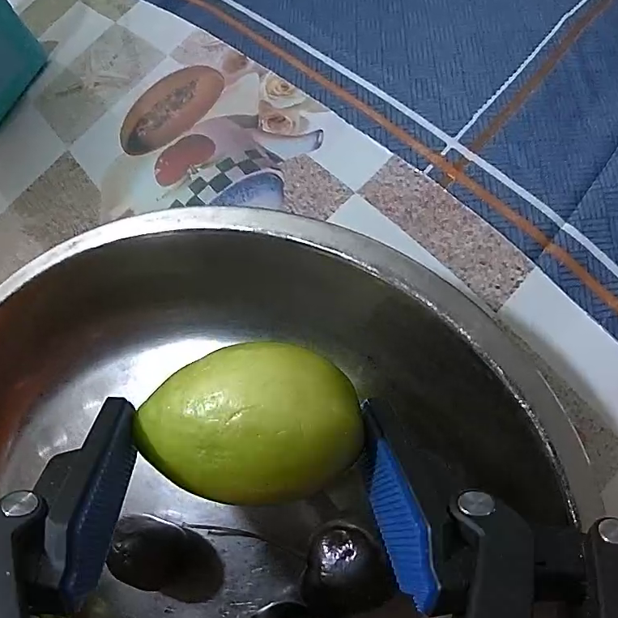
Across the image, toward the bowl @ (124, 304), which way does the large green fruit @ (254, 420) need to go? Left or right? Answer in JSON.
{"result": "left"}
Quick check: is the large green fruit @ (254, 420) less than 8 centimeters wide? Answer in JSON.
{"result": true}
Does sliding the large green fruit @ (254, 420) across to the bowl @ (124, 304) bring it closer to the camera or take it farther from the camera? Answer in JSON.
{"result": "farther"}
For the large green fruit @ (254, 420) to reach the bowl @ (124, 304), which vertical direction in the image does it need to move? Answer in JSON.
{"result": "up"}
